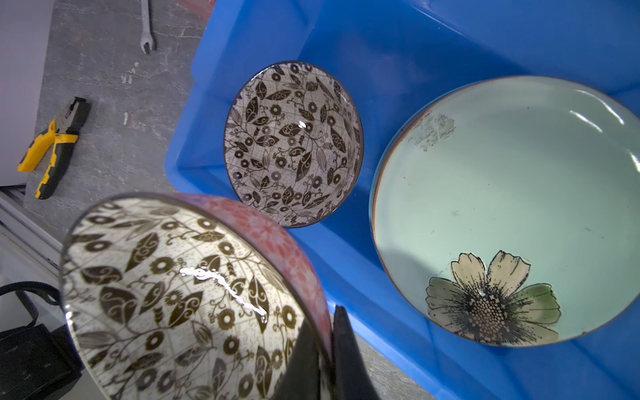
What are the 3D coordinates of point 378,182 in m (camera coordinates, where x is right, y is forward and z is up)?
(0.047, 0.193, 0.008)

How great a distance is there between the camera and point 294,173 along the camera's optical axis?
225 millimetres

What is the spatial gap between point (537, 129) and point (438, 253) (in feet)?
0.384

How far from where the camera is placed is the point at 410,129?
7.14 inches

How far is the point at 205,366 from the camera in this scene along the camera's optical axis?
0.126 m

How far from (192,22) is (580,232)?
0.430 meters

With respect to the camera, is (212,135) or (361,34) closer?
(212,135)

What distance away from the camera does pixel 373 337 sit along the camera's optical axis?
0.156 m

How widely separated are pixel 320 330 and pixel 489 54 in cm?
24.6

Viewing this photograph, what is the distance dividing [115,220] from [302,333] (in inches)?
3.49

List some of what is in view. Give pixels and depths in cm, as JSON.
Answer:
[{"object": "leaf bowl", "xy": [294, 142], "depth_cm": 22.4}, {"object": "green plate", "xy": [502, 207], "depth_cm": 18.6}, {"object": "pink-sided bowl", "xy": [173, 294], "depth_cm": 12.5}]

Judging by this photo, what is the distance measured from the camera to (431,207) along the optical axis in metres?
0.198

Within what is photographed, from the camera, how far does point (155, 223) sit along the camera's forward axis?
4.16 inches

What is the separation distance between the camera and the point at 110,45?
302 mm

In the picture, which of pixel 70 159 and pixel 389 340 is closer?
pixel 389 340

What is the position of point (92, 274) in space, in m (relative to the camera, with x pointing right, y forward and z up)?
(-0.104, 0.101, -0.035)

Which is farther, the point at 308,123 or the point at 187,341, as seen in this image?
the point at 308,123

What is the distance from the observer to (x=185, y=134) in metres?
0.175
